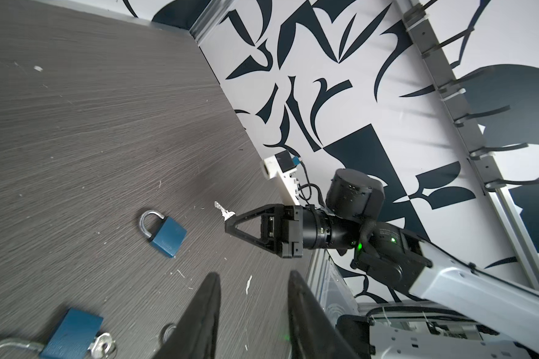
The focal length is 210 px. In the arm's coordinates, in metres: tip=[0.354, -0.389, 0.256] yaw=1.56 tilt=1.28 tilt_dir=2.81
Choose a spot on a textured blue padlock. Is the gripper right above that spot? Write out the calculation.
Textured blue padlock: pixel (167, 239)
Going straight down, the gripper lands at: (91, 319)
Error right in the picture ~ 0.059 m
Error up in the picture ~ 0.094 m
Picture right, in the arm's axes = (cos(yaw), sin(yaw)) = (cos(1.56), sin(1.56)) = (0.011, 1.000)
Picture up, in the arm's axes = (-sin(yaw), cos(yaw)) = (-1.000, 0.011)
Move = error right * picture right + error up * picture up = 0.059 * (0.011, 1.000) + 0.094 * (-1.000, 0.011) = (-0.093, 0.060) m
Goal = tip + move = (0.354, -0.389) + (-0.093, 0.060) = (0.261, -0.329) m
Distance to move = sqrt((-0.093)**2 + 0.060**2) = 0.111 m
Lined up (within 0.02 m)? 0.111 >= 0.02, so no
